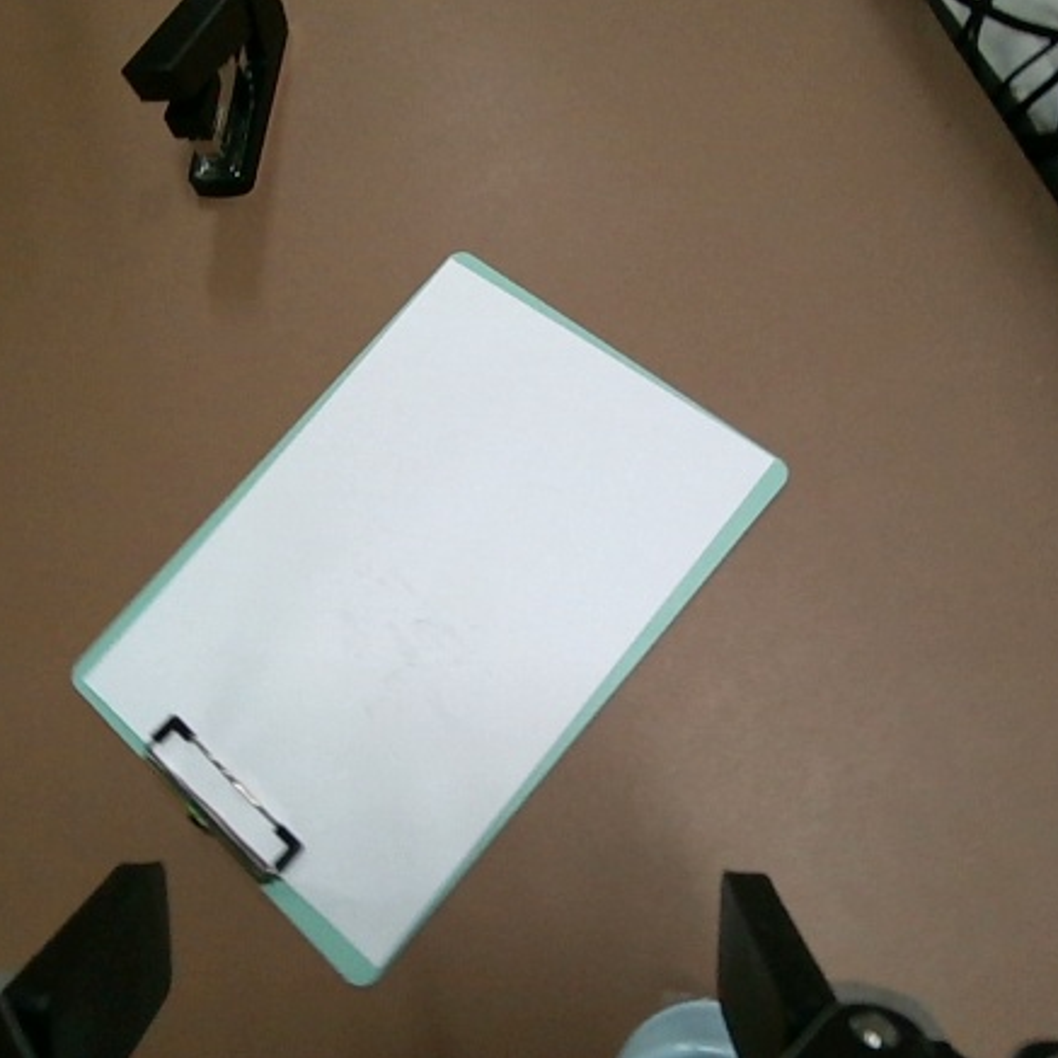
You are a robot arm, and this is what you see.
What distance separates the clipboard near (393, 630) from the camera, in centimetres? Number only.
45.6
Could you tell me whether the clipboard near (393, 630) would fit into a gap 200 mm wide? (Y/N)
N
